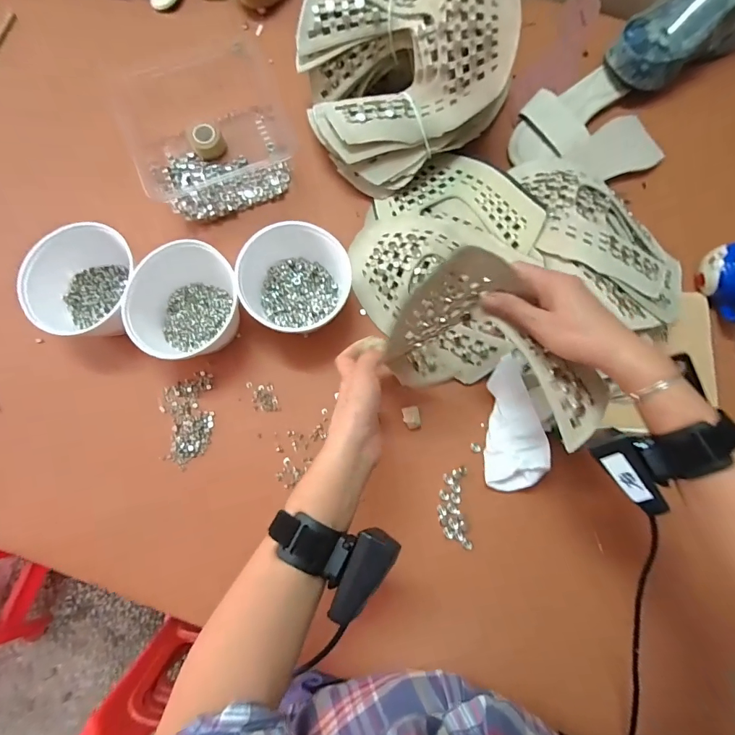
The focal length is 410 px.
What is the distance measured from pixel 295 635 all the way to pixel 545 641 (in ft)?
1.077

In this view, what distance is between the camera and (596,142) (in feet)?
1.913

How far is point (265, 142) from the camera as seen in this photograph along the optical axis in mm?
594

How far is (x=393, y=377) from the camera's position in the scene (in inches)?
20.58

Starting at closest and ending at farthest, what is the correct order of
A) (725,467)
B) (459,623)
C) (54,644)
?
(725,467), (459,623), (54,644)

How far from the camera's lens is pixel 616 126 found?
588mm

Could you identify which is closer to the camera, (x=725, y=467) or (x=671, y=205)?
(x=725, y=467)

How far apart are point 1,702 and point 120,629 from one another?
1.210ft

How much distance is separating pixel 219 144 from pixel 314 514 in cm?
52.6

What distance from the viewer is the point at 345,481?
1.085ft

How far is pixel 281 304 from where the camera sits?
19.93 inches

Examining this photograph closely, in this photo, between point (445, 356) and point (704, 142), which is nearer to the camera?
point (445, 356)

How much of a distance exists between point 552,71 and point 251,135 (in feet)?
1.544

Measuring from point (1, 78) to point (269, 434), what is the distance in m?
0.663

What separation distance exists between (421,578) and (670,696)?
0.343 m

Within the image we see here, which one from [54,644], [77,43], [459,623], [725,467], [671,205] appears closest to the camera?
[725,467]

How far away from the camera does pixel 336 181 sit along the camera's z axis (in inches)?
22.92

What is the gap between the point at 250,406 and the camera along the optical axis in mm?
513

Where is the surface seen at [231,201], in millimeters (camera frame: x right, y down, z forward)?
(-186, -227, 562)

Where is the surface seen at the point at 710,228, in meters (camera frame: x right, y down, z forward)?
(0.558, -0.225, 0.669)

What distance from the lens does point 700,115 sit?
650 mm

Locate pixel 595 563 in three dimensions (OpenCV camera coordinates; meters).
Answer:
(0.265, 0.228, 0.479)

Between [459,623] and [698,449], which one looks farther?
[459,623]
